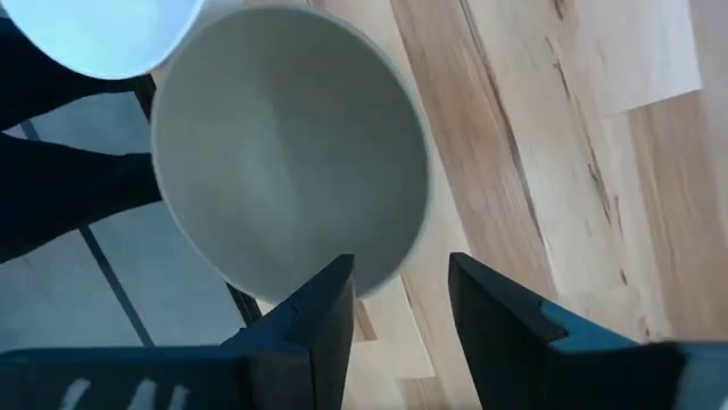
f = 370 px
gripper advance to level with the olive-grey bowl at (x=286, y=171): 5.4 inches
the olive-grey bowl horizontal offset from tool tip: 2.6 inches to the left
